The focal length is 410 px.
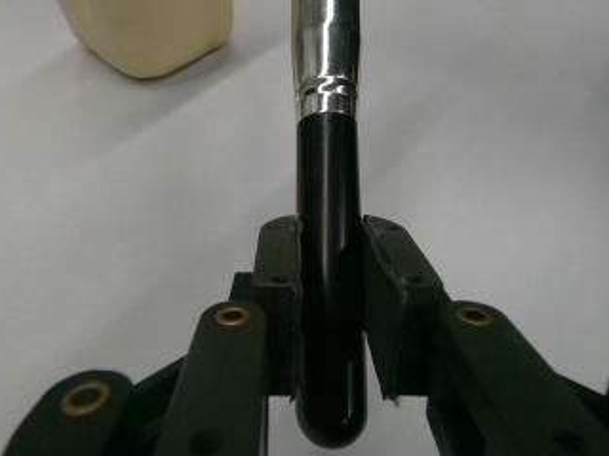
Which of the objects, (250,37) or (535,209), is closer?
(535,209)

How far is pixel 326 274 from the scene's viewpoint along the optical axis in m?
0.089

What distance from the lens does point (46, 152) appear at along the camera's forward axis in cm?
20.7

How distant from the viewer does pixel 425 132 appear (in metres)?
0.234

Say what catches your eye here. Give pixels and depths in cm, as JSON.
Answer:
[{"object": "brush handle", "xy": [328, 285], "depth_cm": 8.8}]

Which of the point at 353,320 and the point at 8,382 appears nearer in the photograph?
the point at 353,320

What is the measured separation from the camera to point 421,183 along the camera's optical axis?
0.212m

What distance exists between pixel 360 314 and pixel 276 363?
0.023 m

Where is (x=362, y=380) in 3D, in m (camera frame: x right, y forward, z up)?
(0.012, 0.084, -0.031)

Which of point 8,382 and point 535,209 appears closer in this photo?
point 8,382

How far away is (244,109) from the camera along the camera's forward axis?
0.776 feet

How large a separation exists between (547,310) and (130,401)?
172mm

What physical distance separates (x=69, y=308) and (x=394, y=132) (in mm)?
183

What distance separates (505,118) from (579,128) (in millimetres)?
42

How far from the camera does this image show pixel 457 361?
6.4cm

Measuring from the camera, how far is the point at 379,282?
3.26 inches

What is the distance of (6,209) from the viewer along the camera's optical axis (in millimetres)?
185

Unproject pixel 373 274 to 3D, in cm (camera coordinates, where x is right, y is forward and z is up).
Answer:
(1.4, 8.5, -1.0)
